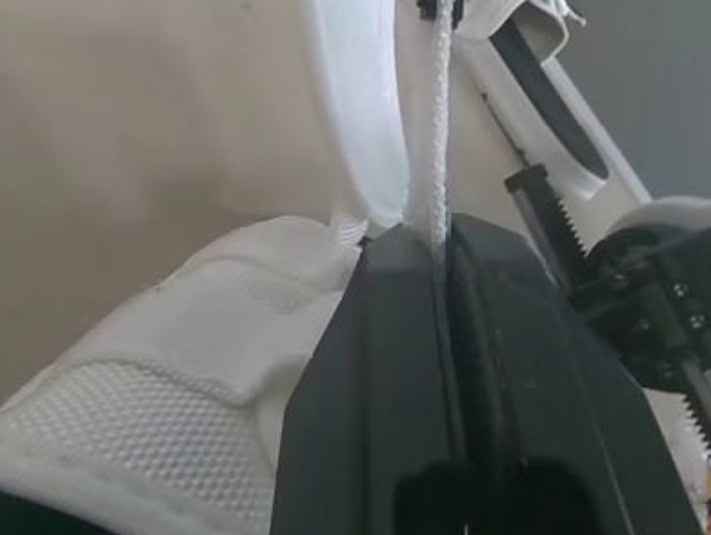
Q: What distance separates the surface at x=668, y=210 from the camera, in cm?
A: I'd estimate 22.4 centimeters.
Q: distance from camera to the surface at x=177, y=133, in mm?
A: I'd say 201 millimeters.
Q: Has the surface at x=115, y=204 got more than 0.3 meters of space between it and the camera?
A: No.
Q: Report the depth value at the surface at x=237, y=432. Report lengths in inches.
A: Its depth is about 3.7 inches.
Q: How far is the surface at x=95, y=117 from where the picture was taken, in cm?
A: 18.0 centimeters, roughly.
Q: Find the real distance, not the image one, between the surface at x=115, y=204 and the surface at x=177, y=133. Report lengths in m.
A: Straight line: 0.040 meters.
